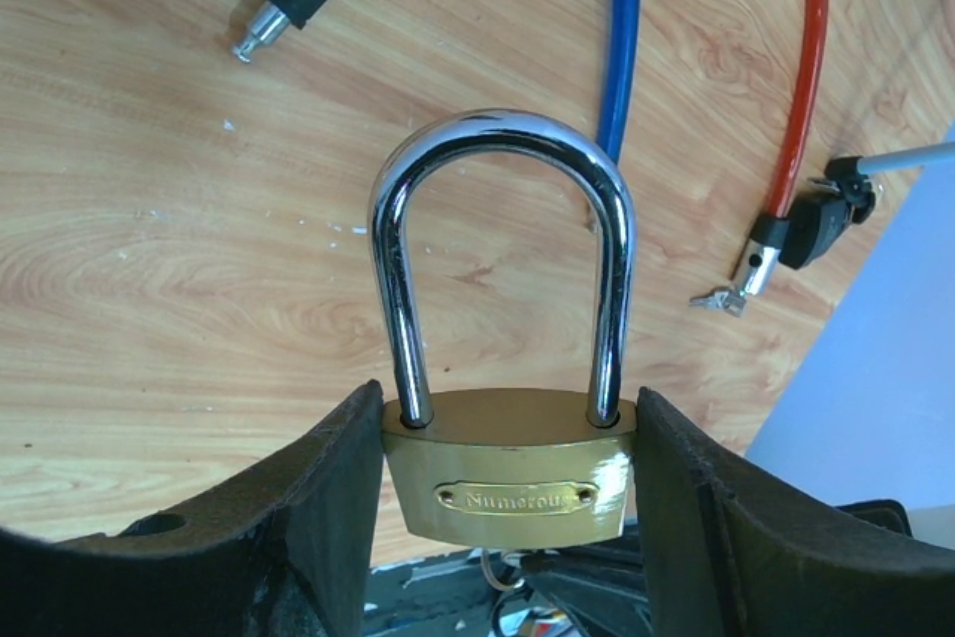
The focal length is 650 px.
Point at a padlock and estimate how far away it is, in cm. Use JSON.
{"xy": [508, 457], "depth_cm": 13.3}
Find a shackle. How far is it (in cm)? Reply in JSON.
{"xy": [494, 129], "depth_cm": 11.2}
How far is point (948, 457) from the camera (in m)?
0.65
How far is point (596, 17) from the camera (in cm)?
29.7
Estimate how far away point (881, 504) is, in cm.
21.9
